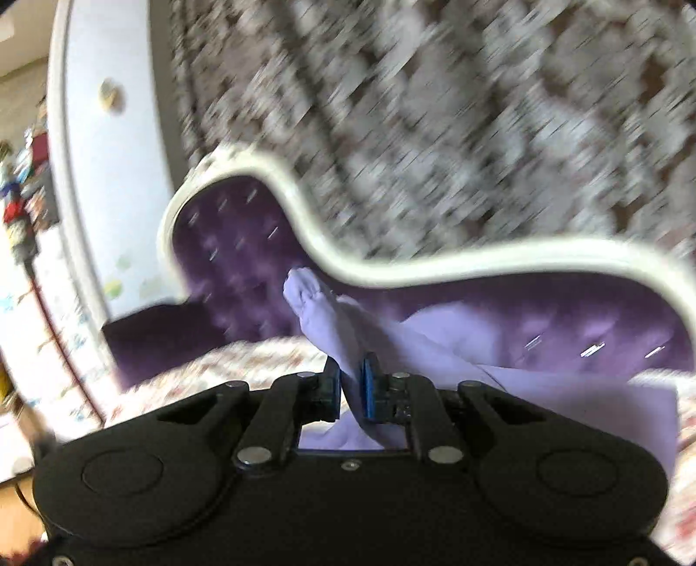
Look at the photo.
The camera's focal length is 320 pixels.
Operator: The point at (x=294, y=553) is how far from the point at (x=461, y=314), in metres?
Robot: 0.47 metres
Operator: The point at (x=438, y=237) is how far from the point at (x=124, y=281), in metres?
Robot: 0.91 metres
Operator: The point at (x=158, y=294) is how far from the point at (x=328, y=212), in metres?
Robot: 0.63 metres
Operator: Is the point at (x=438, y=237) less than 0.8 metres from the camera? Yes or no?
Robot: yes
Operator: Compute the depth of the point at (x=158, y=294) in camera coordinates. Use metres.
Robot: 0.88 metres
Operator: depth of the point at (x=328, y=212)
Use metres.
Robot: 0.65 metres
